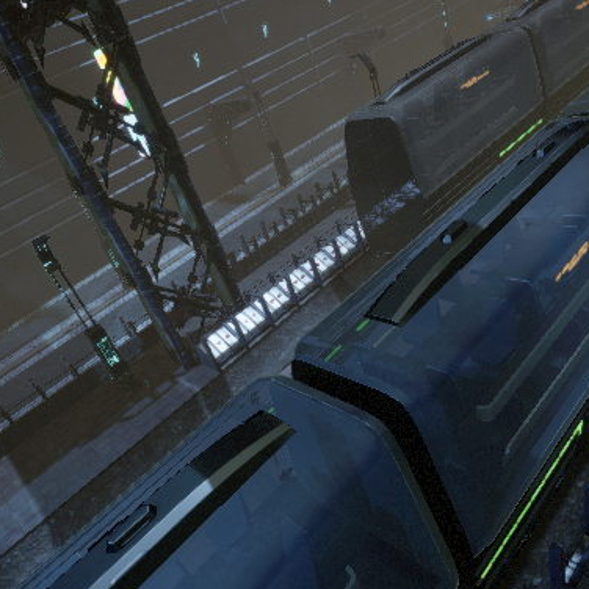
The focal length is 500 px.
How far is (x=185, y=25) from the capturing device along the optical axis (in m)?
28.0

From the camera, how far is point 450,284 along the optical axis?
8443 mm

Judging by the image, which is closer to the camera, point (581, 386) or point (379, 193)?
point (581, 386)

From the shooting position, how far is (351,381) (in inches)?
234

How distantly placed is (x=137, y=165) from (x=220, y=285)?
45.1ft

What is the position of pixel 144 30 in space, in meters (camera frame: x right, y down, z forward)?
(-7.84, -13.62, 26.53)

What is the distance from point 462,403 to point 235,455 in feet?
10.5

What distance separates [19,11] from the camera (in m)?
12.4

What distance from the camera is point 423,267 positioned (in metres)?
6.77

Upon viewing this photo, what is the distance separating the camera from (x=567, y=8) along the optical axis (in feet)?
78.6

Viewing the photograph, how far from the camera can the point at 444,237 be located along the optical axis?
7075mm

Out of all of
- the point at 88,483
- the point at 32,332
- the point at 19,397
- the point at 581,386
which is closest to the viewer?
the point at 581,386

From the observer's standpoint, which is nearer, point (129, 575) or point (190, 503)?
point (129, 575)

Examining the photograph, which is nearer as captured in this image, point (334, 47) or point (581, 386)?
point (581, 386)

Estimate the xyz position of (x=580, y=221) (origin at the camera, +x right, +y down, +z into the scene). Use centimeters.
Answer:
(459, -115, 844)

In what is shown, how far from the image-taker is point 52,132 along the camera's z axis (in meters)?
12.3

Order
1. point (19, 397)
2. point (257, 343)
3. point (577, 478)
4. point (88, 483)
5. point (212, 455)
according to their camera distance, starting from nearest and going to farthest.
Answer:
point (212, 455)
point (577, 478)
point (88, 483)
point (257, 343)
point (19, 397)

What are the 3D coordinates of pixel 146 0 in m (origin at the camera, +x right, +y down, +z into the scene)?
(-7.68, -15.00, 26.36)

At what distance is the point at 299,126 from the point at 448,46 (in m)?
11.8

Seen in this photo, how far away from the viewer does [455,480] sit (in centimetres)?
769

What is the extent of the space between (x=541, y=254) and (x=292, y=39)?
28896mm

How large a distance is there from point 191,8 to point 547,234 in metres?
25.3

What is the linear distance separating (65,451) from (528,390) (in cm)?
1248
